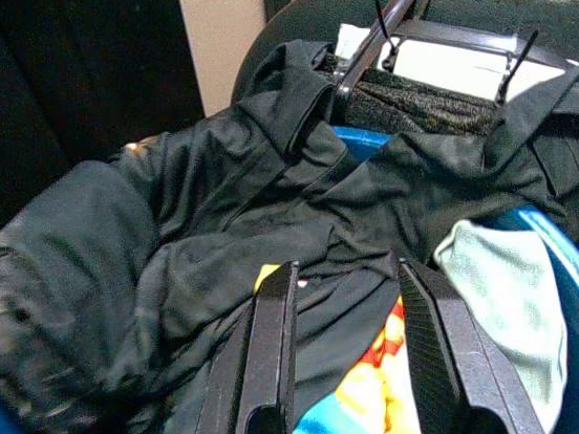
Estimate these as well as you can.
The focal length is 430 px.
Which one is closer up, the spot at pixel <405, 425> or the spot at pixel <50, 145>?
spot at pixel <405, 425>

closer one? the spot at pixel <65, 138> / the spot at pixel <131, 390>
spot at pixel <131, 390>

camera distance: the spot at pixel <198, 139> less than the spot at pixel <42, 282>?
nope

